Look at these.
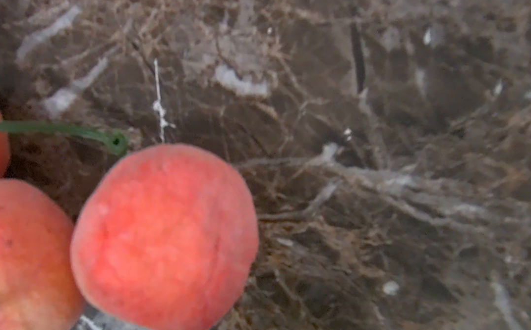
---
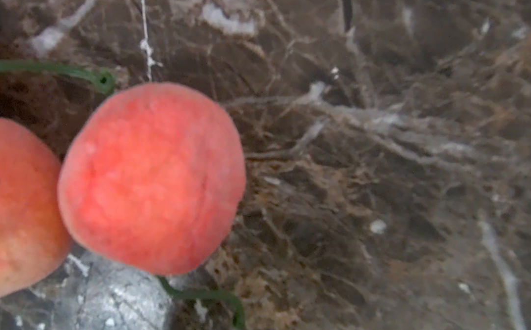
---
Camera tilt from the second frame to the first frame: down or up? up
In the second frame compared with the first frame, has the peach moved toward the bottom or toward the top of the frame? toward the top
